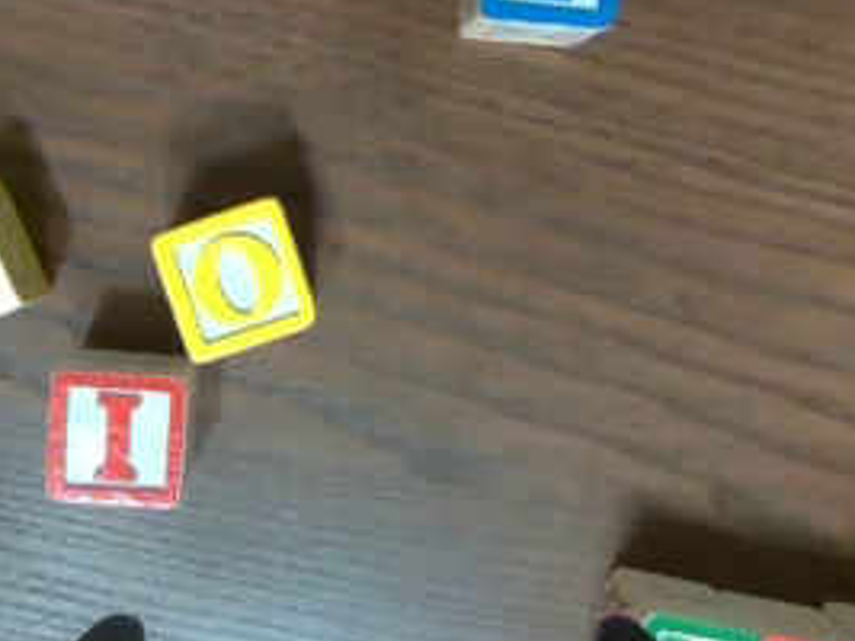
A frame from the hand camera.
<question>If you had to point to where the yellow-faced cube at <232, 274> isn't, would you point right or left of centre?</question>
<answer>Right.</answer>
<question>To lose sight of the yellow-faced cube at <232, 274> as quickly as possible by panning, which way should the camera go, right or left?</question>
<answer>Right.</answer>
